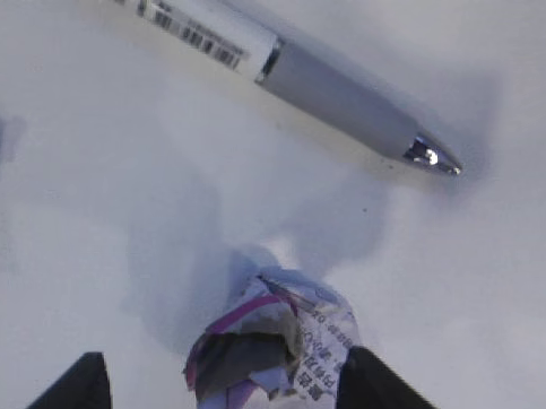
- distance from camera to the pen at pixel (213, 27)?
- The picture puts the pen at a depth of 125mm.
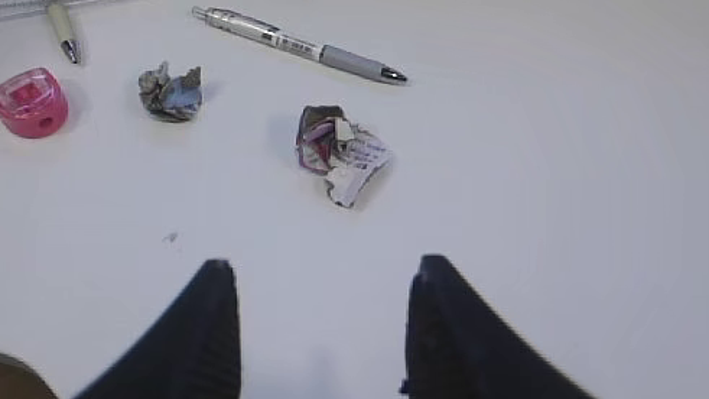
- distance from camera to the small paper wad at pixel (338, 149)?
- The picture puts the small paper wad at pixel (338, 149) at a depth of 388mm.
